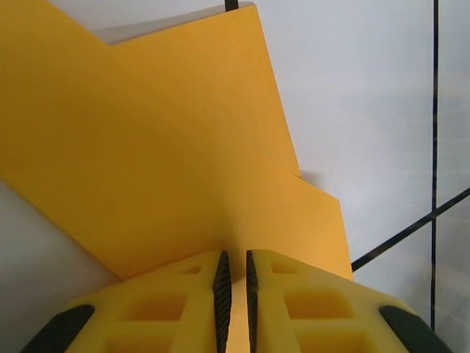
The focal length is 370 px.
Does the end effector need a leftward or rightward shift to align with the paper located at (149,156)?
Left.
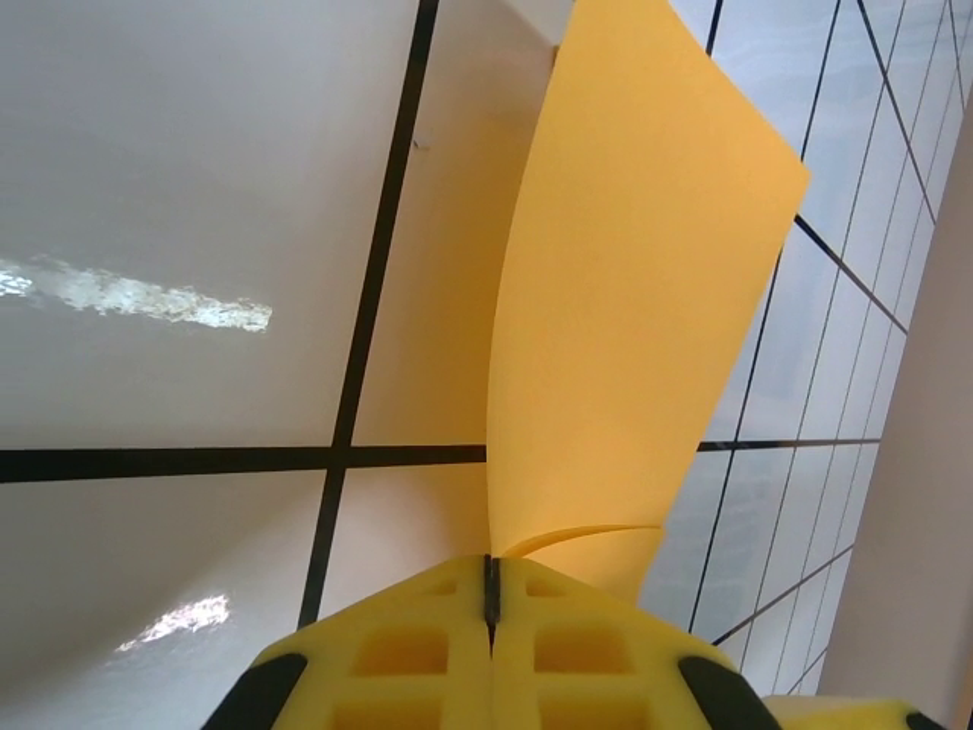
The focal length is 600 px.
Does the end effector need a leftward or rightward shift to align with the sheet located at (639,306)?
Right.
